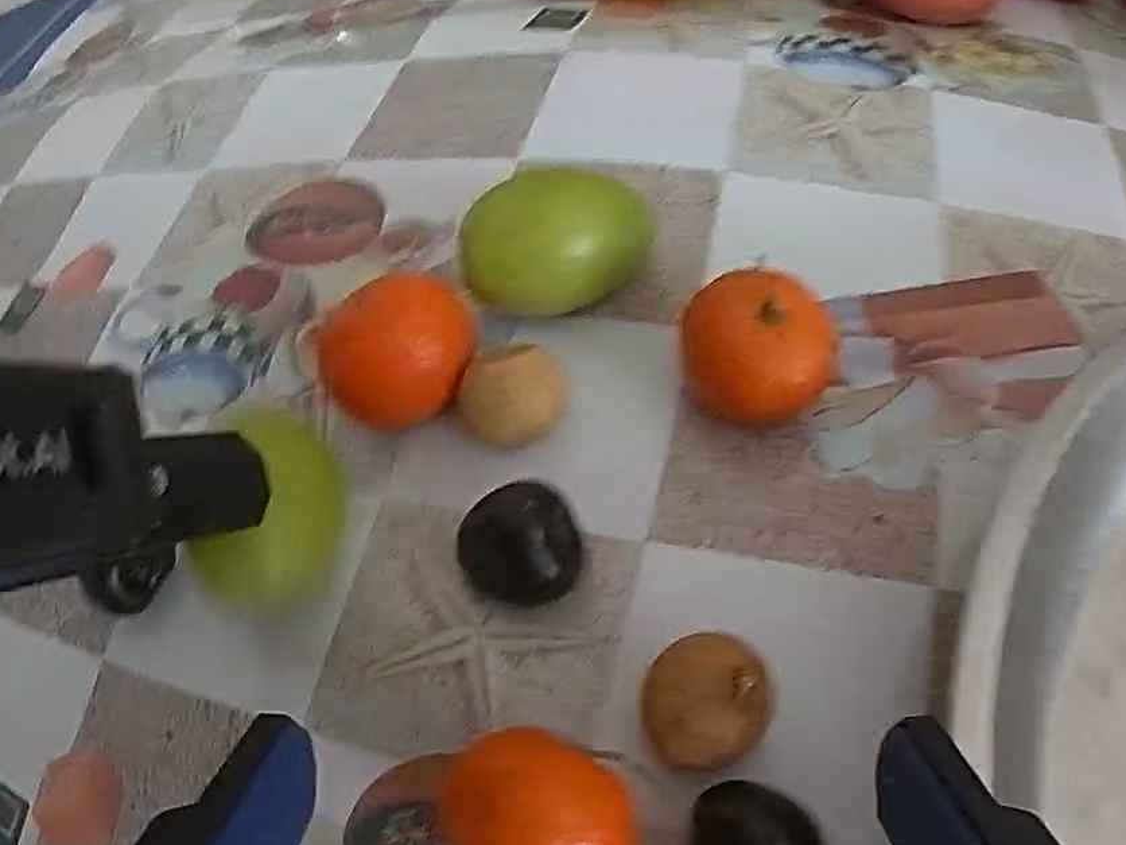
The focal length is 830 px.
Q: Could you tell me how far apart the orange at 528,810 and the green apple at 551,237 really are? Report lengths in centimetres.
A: 13.2 cm
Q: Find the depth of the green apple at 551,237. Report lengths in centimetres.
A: 19.5 cm
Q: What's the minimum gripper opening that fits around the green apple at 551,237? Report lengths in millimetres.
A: 50 mm
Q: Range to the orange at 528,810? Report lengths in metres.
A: 0.132 m
